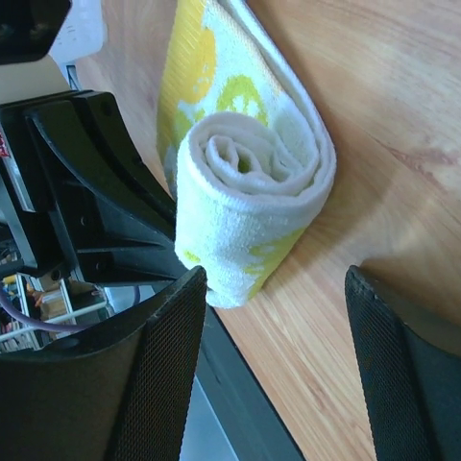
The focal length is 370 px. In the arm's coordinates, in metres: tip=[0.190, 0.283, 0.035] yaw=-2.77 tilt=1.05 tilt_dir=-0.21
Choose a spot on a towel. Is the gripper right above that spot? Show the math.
Towel: pixel (246, 148)
Spot straight below the gripper: (324, 263)
Error right in the image: about -0.015 m
Error up in the image: about 0.051 m
Image right, in the arm's axes = (cos(yaw), sin(yaw)) = (cos(-2.77), sin(-2.77)) = (-0.932, -0.363)
Image up, in the arm's axes = (-sin(yaw), cos(yaw)) = (0.363, -0.932)
Move = error right * image right + error up * image up = -0.015 * (-0.932, -0.363) + 0.051 * (0.363, -0.932) = (0.032, -0.042) m
Target = tip + move = (0.190, 0.283) + (0.032, -0.042) = (0.222, 0.241) m
Length of the move = sqrt(0.032^2 + (-0.042)^2) = 0.053 m
Lined up (within 0.02 m)? 0.053 >= 0.02, so no
